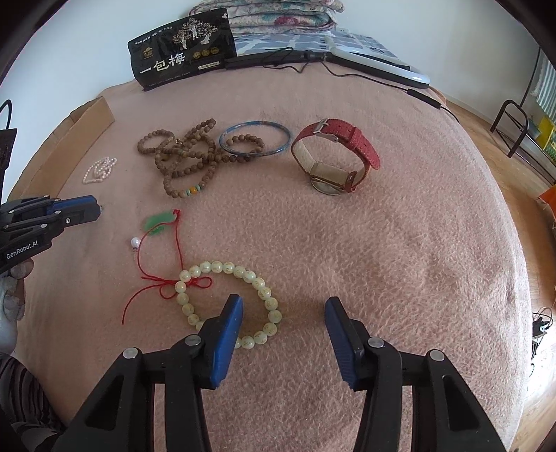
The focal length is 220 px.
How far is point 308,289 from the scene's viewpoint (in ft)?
0.41

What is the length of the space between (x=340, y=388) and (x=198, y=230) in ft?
0.46

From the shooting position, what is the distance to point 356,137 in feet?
0.41

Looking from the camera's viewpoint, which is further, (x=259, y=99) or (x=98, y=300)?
(x=259, y=99)

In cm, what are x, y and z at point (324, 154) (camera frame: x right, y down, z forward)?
(4.3, -6.6, 18.8)

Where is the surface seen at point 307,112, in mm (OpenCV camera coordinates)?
(34, -135, 232)

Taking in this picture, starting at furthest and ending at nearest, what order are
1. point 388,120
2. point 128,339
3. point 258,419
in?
point 388,120, point 128,339, point 258,419

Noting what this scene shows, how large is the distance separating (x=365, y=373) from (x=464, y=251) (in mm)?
150

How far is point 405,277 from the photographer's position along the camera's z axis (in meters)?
0.12

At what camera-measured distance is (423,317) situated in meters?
0.11

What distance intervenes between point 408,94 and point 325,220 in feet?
1.14

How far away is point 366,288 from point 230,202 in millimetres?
116

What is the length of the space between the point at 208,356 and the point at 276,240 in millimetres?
92

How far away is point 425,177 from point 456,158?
0.293ft

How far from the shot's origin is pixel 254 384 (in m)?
0.10

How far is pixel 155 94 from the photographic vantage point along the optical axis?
336mm

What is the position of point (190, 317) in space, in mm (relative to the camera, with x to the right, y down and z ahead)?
(-54, 55, 118)

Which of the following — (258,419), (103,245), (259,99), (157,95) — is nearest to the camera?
(258,419)

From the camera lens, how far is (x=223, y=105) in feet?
0.84

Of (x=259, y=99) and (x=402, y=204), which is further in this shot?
(x=259, y=99)

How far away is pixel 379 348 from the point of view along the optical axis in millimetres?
64

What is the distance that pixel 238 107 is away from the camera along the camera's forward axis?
9.81 inches

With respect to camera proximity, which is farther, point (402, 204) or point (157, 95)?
point (157, 95)
